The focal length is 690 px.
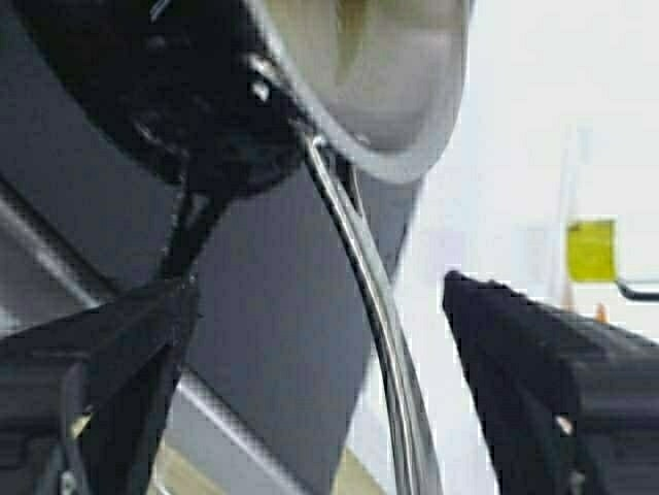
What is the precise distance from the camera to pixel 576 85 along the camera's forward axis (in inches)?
24.47

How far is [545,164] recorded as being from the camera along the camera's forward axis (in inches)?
24.74

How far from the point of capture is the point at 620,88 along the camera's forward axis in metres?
0.702

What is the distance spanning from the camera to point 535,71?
1.932ft

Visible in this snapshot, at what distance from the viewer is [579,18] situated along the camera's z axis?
0.606 metres

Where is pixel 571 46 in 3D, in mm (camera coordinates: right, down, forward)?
(206, -190, 596)

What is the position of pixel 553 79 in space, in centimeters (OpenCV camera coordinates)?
(19.4, -16.5, 60.8)

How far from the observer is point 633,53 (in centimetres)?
67.8

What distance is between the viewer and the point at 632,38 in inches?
26.57

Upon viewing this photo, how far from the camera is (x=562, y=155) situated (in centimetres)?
64.5

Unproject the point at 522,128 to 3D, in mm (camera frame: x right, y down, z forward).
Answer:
(159, -116, 580)

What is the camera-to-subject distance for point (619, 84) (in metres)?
0.700
